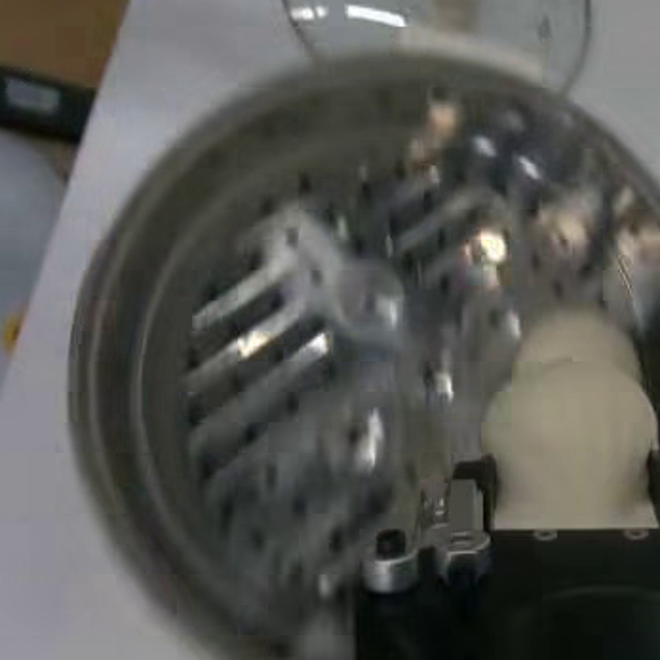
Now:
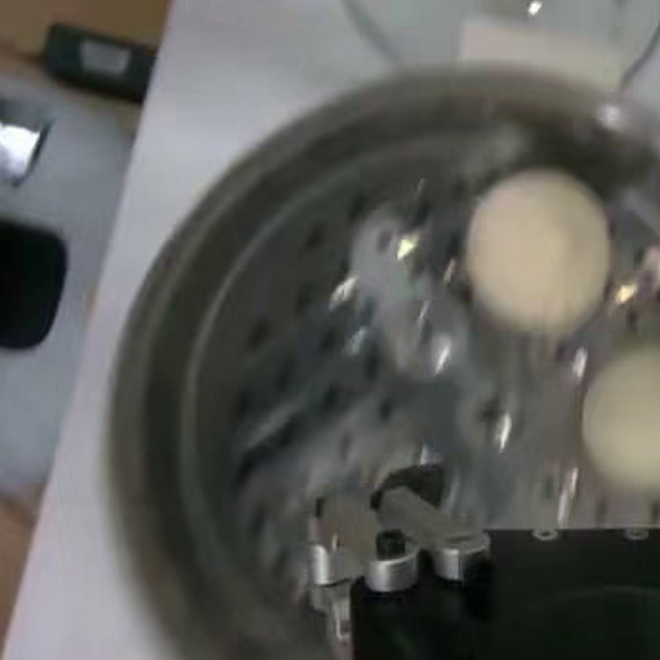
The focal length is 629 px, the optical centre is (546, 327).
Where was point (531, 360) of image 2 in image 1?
[466, 328]
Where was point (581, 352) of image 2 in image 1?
[512, 318]
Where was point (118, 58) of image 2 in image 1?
[47, 96]
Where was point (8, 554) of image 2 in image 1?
out of view
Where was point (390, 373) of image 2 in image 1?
[338, 339]
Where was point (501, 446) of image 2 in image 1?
[440, 404]
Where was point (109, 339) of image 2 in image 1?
[45, 332]
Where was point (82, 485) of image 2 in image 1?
[8, 479]
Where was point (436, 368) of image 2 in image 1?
[381, 335]
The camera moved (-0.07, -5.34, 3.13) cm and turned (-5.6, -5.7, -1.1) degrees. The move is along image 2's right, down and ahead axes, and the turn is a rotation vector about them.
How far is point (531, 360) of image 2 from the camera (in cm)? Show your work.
Same point in image 1: (466, 328)
Lens distortion: small
Corrected for the turn = (466, 328) rotated by (5.6, 5.7, 1.1) degrees = (529, 266)
Parallax in y = 266 - 360 = -94 px
Pixels from centre = 266 - 327 = -61 px
Depth = (focal length · move down - pixels from centre · move ahead) / parallax = (629 · (-5.34) - (-61) · 3.13) / (-94) = (-3358.86 - (-190.93)) / (-94) = -3167.93 / (-94) = 33.7 cm
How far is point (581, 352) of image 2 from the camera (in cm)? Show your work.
Same point in image 1: (512, 318)
Lens distortion: small
Corrected for the turn = (512, 318) rotated by (5.6, 5.7, 1.1) degrees = (575, 256)
Parallax in y = 256 - 352 = -96 px
Pixels from centre = 256 - 327 = -71 px
Depth = (focal length · move down - pixels from centre · move ahead) / parallax = (629 · (-5.34) - (-71) · 3.13) / (-96) = (-3358.86 - (-222.23)) / (-96) = -3136.63 / (-96) = 32.7 cm
